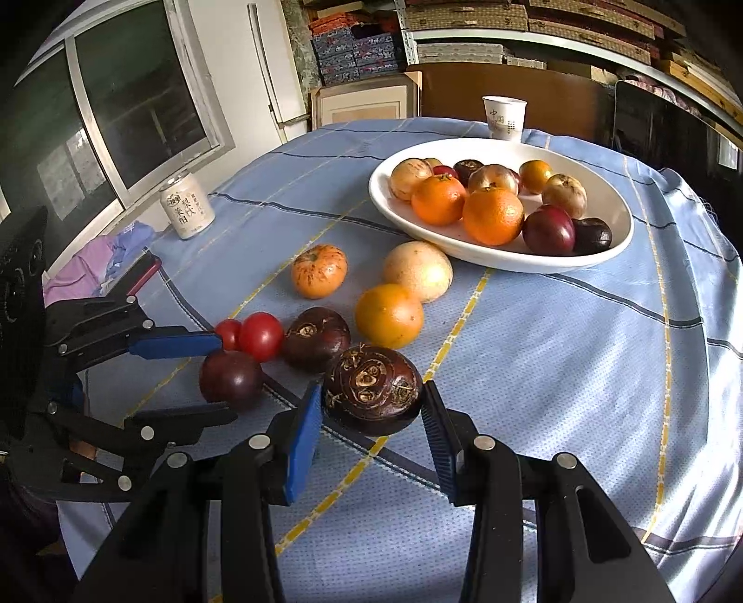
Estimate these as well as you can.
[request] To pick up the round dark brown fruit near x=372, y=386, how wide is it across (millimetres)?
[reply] 41 mm.
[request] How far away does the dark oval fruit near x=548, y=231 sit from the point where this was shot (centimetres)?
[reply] 16.2 cm.
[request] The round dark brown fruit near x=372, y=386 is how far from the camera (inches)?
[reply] 4.4 in.
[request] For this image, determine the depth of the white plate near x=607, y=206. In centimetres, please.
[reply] 19.7 cm.
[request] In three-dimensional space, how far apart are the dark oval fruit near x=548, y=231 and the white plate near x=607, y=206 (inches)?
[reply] 5.1 in.
